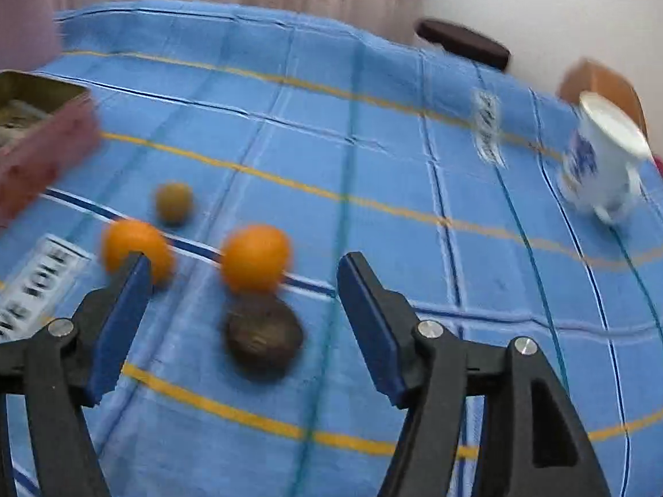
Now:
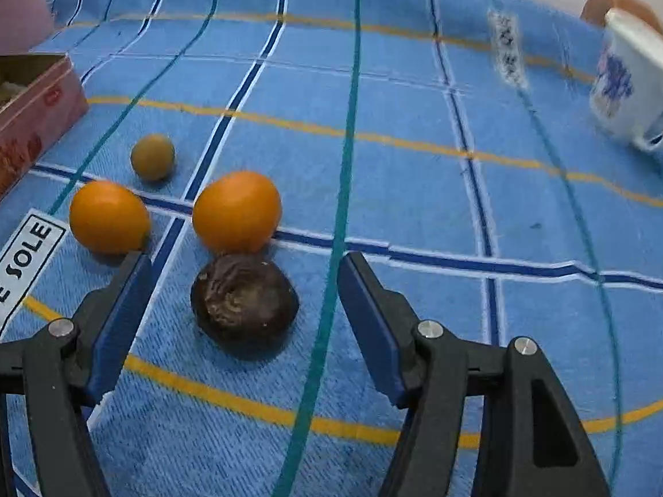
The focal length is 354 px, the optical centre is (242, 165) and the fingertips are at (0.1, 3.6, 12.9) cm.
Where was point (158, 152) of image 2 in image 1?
[179, 197]
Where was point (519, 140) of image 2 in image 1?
[491, 210]
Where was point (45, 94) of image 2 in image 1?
[64, 123]
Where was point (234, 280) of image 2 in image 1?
[246, 312]
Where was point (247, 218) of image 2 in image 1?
[259, 260]
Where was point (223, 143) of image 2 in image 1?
[231, 194]
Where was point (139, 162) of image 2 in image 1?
[160, 203]
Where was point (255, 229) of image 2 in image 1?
[265, 271]
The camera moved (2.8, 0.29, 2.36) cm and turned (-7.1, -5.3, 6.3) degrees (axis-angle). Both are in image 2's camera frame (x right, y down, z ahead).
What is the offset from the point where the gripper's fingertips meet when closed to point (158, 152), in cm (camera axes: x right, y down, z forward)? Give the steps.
In image 1: (179, 197)
Lens distortion: small
Corrected for the turn = (179, 197) rotated by (7.1, 5.3, -6.3) degrees = (214, 158)
Parallax in x = 214 - 158 = 56 px
Pixels from centre = 214 - 242 = -28 px
Depth = (focal length * move right - pixels from centre * move ahead) / parallax = (354 * 2.8 - (-28) * 2.36) / 56 = (991.2 - (-66.08)) / 56 = 1057.28 / 56 = 18.9 cm
Right of the camera = (x - centre x) * depth / focal length = (158 - 242) * 18.9 / 354 = -4.5 cm
Down from the camera = (y - centre y) * depth / focal length = (152 - 165) * 18.9 / 354 = -0.7 cm
From the fingertips = (right, down, depth) - fingertips = (-4.5, -0.7, 18.9) - (0.1, 3.6, 12.9) = (-4.6, -4.3, 6.0) cm
Between the fingers? no
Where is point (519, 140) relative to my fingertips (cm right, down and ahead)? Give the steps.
In image 1: (491, 210)
Lens distortion: too large to triangulate
Depth ~ 18.5 cm
Right of the camera ~ 18.8 cm
Down from the camera ~ -1.7 cm
From the fingertips = (right, down, depth) - fingertips = (18.8, -1.7, 18.5) - (0.1, 3.6, 12.9) = (18.7, -5.3, 5.6) cm
Between the fingers? no
